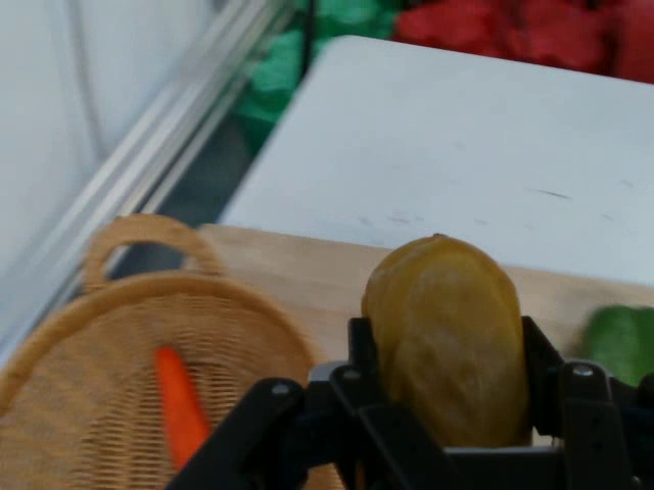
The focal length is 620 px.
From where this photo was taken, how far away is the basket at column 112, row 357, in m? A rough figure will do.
0.50 meters
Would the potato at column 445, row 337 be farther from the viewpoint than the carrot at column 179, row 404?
No
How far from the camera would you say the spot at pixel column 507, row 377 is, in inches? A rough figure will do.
6 inches
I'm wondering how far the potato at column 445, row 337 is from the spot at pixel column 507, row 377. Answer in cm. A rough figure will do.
2 centimeters
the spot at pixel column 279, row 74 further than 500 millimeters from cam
Yes
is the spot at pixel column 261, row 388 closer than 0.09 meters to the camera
No
